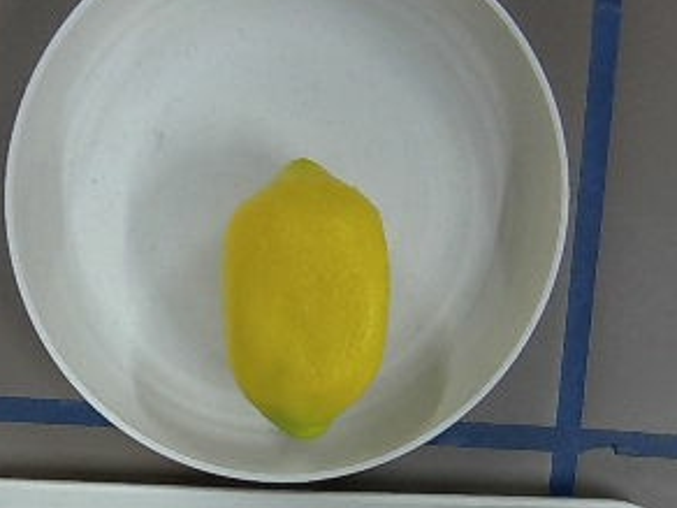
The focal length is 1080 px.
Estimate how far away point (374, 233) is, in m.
0.356
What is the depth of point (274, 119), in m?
0.394
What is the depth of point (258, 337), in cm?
35.9
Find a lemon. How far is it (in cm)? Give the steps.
Position in the image: (309, 295)
Endpoints: (307, 161), (307, 439)
Span in pixels = 439 - 161 = 278 px
Real span ≈ 9.8 cm
Distance = focal length × real span / span in pixels = 1080 × 9.8 / 278 = 38.1 cm
